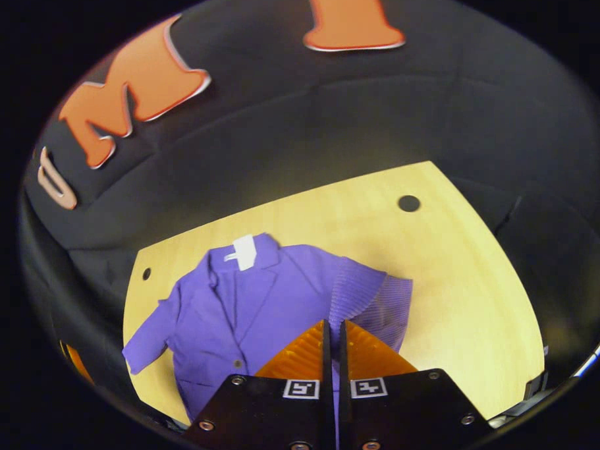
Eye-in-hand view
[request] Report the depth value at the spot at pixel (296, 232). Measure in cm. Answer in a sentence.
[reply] The range from the camera to the spot at pixel (296, 232) is 47.5 centimeters.
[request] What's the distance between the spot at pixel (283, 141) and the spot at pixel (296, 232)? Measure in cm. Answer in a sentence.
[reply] The spot at pixel (296, 232) lies at a distance from the spot at pixel (283, 141) of about 22.3 centimeters.
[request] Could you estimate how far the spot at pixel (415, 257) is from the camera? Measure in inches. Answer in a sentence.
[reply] From the viewpoint of this photo, the spot at pixel (415, 257) is 13.2 inches away.
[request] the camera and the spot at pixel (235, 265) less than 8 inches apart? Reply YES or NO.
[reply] NO
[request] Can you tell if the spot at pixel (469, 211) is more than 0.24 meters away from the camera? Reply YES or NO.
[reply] YES
